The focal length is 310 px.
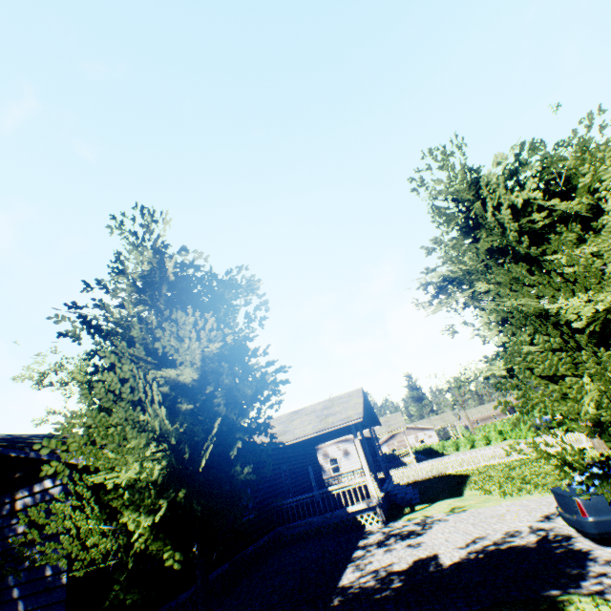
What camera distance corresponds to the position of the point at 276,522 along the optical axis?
47.2 feet

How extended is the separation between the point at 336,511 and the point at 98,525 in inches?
496

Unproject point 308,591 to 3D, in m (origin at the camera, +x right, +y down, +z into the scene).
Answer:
(0.09, 7.59, 8.11)

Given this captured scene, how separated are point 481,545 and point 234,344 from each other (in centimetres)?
944

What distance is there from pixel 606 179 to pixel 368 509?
1448 centimetres

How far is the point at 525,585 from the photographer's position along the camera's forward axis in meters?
6.27

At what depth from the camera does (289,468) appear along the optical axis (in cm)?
1834

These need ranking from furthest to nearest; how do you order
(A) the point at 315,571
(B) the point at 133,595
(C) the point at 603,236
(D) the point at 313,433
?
(D) the point at 313,433 → (A) the point at 315,571 → (B) the point at 133,595 → (C) the point at 603,236

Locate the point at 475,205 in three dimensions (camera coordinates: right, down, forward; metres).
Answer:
(2.69, -1.57, 4.82)

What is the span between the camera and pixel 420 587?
7.09 meters

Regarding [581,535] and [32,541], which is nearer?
[32,541]

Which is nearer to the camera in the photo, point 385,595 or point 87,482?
point 87,482

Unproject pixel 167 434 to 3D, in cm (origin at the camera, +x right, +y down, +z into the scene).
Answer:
(-191, 179, 422)

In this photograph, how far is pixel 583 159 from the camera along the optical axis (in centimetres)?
385

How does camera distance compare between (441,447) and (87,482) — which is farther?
(441,447)

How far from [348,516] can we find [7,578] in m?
11.5

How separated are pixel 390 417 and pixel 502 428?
1875 centimetres

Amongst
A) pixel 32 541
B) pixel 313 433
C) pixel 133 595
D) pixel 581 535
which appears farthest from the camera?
pixel 313 433

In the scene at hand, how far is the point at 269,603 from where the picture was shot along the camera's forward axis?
7.86m

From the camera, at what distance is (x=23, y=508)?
701 centimetres

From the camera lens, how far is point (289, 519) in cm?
1587

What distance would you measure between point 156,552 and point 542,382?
5.41 m

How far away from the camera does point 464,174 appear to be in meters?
4.91
